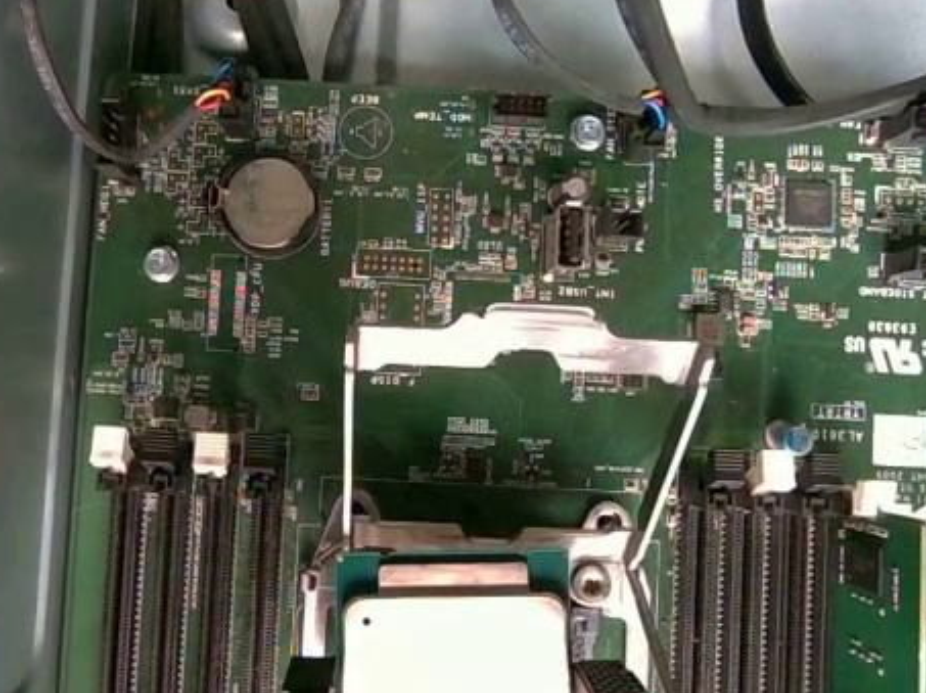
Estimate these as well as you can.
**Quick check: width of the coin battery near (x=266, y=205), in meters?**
0.022 m.

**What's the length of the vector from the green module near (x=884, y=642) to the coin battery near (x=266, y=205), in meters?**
0.153 m.

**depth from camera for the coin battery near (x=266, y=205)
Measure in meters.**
0.176 m.

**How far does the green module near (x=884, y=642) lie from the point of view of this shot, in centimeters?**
15.5 cm.

